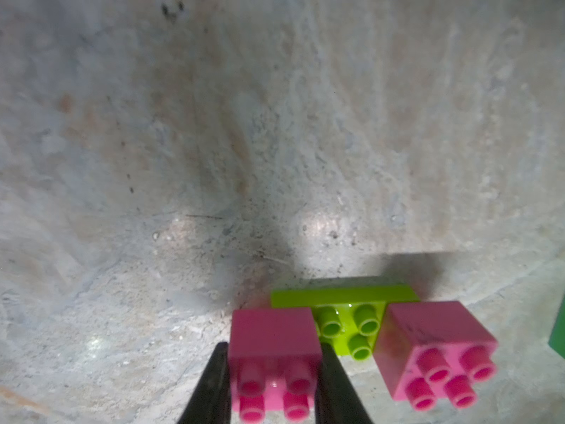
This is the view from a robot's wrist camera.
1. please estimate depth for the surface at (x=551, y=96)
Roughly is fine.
~9 cm
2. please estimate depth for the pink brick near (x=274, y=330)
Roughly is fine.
~9 cm
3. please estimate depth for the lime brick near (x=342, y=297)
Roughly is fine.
~11 cm
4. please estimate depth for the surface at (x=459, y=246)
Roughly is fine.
~11 cm
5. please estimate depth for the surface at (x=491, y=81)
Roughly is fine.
~8 cm
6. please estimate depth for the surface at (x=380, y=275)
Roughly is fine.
~11 cm
